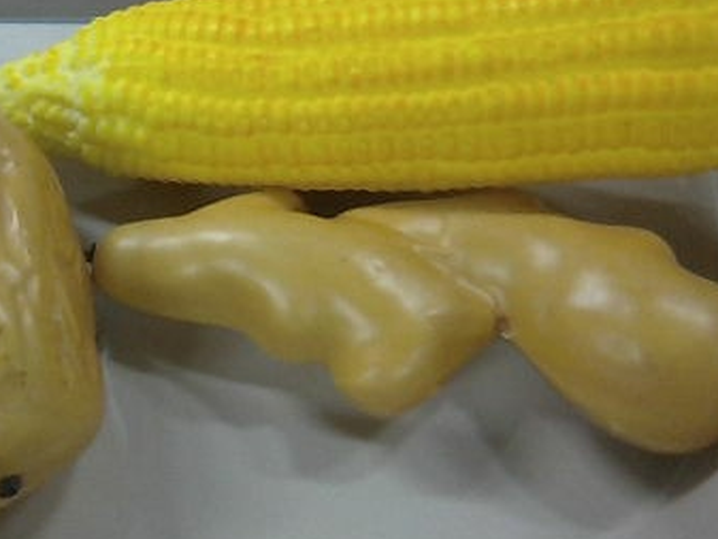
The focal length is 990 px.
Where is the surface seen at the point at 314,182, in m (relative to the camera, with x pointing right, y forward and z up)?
(-0.009, 0.201, 0.018)

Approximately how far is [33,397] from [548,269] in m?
0.10

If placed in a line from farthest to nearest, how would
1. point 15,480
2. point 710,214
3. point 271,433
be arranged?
1. point 710,214
2. point 271,433
3. point 15,480

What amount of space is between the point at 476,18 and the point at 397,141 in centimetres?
2.8

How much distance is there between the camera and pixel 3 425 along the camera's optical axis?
16.2 cm

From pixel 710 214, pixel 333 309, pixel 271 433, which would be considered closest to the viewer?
pixel 333 309

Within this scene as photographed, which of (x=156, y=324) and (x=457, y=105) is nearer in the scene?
(x=457, y=105)

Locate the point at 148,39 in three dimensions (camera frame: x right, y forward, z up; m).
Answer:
(-0.042, 0.193, 0.046)

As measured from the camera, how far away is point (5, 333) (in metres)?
0.16

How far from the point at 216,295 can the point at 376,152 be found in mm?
42

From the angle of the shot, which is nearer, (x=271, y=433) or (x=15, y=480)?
(x=15, y=480)

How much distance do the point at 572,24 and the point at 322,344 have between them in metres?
0.08

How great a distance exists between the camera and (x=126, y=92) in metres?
0.19

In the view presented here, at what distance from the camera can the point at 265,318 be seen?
0.19m

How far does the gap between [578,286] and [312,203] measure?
56 mm

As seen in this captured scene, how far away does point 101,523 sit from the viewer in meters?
0.20

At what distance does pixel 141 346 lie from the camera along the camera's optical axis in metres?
0.22

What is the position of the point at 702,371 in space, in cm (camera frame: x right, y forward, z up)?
(6.1, 18.8, -1.8)

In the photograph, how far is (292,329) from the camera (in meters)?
0.19

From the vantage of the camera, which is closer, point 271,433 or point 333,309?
point 333,309

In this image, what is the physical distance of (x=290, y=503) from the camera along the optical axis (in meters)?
0.21

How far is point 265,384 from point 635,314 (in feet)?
0.26

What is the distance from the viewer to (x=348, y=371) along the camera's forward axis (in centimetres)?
18.8
